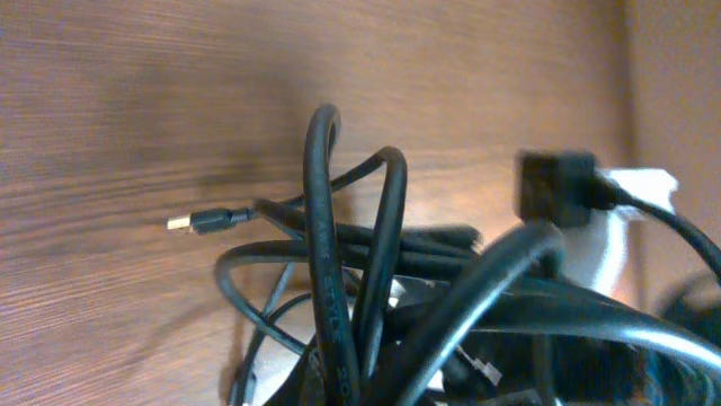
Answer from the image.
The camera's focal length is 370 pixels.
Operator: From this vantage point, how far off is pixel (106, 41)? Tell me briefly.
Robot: Measured from the camera, pixel (106, 41) is 195 mm away.
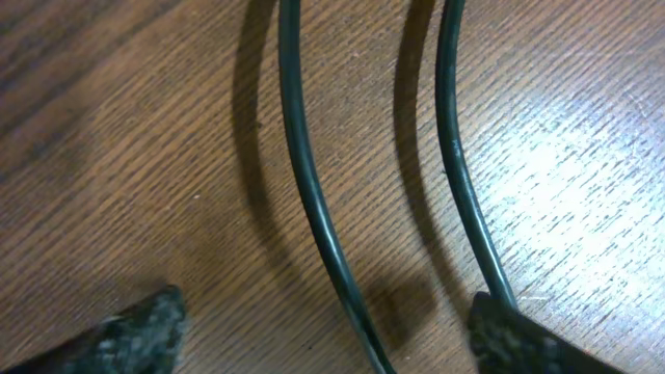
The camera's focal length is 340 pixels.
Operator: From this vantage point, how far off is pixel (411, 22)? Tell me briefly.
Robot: Measured from the camera, pixel (411, 22) is 104 mm away.
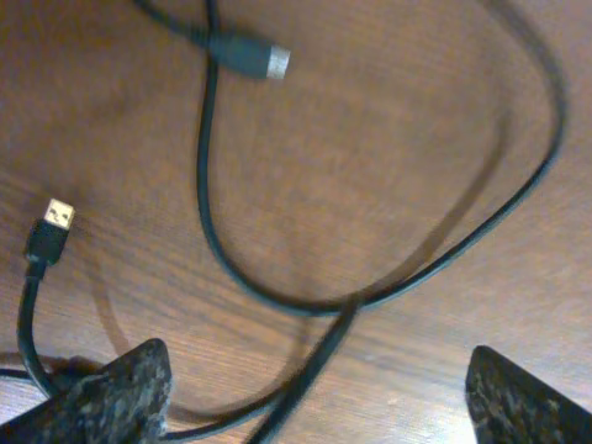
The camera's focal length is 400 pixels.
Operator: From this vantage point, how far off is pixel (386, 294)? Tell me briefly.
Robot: Measured from the camera, pixel (386, 294) is 227 mm away.
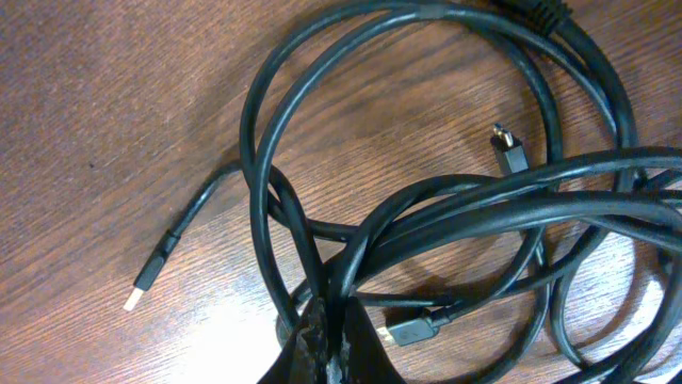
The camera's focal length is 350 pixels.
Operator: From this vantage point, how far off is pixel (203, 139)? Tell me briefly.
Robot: Measured from the camera, pixel (203, 139) is 156 mm away.
